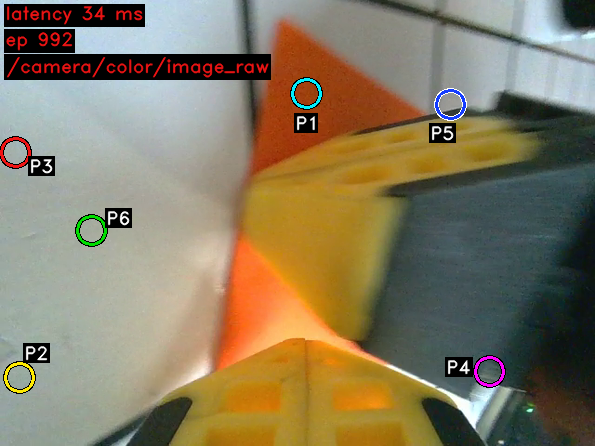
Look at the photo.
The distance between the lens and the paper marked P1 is 10 cm.
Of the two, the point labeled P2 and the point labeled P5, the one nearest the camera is the point labeled P2.
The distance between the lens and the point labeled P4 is 8 cm.
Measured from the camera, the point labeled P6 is 7 cm away.
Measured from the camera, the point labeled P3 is 6 cm away.
